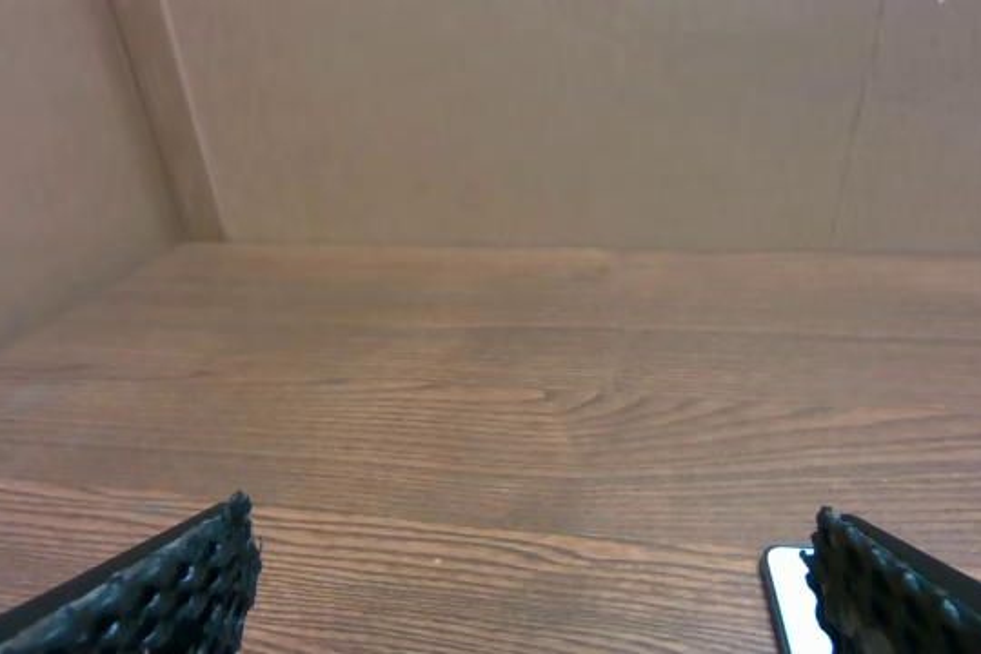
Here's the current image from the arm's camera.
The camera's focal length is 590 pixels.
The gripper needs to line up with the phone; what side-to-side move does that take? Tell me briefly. Should be 0.111 m right.
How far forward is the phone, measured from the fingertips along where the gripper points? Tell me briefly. 0.110 m ahead.
